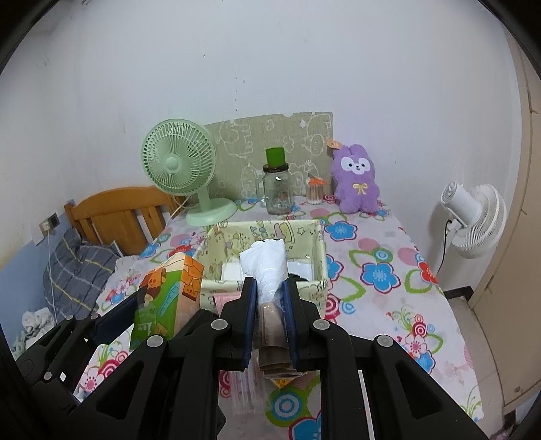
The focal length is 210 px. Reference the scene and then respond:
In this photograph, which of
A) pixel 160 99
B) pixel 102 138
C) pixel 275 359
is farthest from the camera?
pixel 102 138

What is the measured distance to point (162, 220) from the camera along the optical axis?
2.705ft

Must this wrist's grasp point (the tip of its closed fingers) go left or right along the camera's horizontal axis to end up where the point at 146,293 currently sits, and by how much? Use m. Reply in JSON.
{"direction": "left", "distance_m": 0.086}

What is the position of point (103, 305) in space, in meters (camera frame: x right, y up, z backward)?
(-0.378, -0.169, -0.342)

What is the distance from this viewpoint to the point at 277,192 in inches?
22.24

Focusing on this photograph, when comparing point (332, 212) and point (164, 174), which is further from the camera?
point (332, 212)

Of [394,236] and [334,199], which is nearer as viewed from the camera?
[394,236]

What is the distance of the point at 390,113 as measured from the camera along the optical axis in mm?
520

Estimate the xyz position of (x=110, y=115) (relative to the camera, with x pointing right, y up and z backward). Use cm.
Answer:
(-68.7, 50.2, -59.6)

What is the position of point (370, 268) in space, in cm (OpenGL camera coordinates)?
(19.8, -7.2, -37.0)

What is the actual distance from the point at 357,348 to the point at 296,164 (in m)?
0.659

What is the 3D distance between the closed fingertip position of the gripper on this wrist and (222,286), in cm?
14.0

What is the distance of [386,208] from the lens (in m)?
0.572

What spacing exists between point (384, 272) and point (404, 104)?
0.573 metres

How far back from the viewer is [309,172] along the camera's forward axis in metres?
0.674

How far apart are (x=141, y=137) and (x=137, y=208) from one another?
31.3cm

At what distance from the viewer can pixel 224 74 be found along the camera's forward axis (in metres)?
0.522

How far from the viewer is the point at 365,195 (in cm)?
53.6

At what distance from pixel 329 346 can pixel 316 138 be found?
0.656m

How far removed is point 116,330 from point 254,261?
112 mm

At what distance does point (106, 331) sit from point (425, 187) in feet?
3.011

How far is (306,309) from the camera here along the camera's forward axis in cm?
9.4

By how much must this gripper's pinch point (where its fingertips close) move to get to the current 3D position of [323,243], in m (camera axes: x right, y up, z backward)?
(0.079, 0.019, -0.171)

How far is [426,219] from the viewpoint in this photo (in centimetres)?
68.7

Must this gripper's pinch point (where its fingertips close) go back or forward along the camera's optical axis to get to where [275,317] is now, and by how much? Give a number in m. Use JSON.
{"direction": "back", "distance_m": 0.026}

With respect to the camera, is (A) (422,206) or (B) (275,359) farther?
(A) (422,206)

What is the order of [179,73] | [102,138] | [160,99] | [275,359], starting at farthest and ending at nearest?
1. [102,138]
2. [160,99]
3. [179,73]
4. [275,359]
